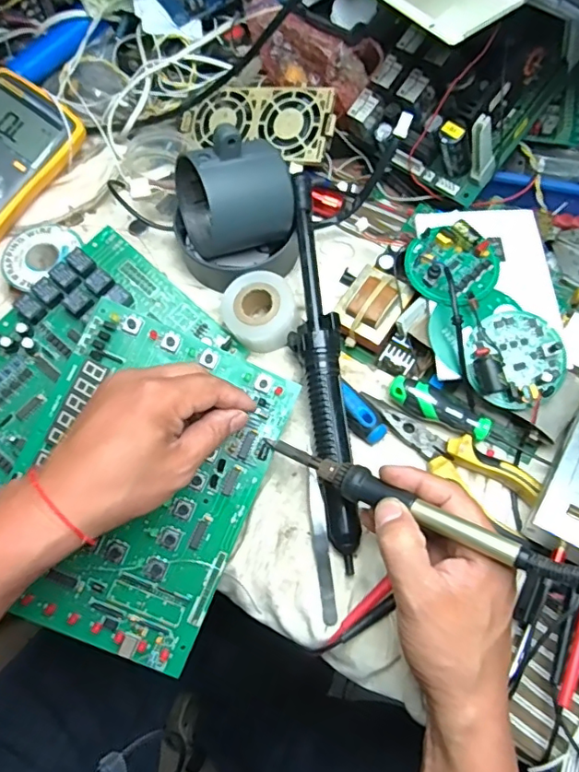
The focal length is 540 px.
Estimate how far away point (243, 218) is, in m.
0.393
